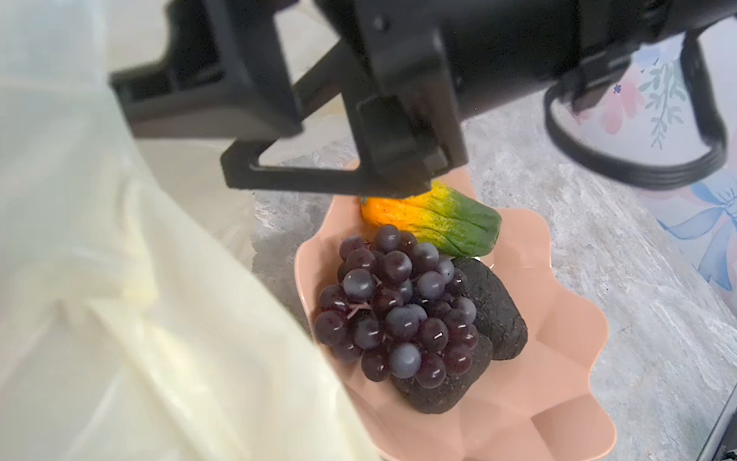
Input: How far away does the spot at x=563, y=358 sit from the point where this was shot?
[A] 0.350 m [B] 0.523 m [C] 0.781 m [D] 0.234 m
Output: [A]
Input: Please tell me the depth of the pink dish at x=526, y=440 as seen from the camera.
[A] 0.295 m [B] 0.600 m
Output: [A]
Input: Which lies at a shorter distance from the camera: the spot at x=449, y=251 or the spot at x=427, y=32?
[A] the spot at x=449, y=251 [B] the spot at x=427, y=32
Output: [B]
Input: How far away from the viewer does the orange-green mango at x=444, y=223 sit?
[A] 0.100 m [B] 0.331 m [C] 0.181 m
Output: [B]
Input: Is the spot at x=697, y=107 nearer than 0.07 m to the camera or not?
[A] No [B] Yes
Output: [A]
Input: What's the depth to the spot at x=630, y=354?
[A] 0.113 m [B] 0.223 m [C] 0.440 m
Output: [C]
